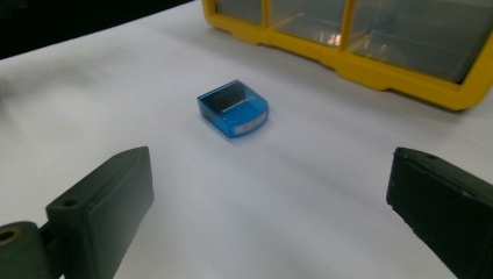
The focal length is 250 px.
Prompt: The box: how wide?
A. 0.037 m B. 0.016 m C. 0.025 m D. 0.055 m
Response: D.

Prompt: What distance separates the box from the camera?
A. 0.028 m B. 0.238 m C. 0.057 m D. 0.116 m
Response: B.

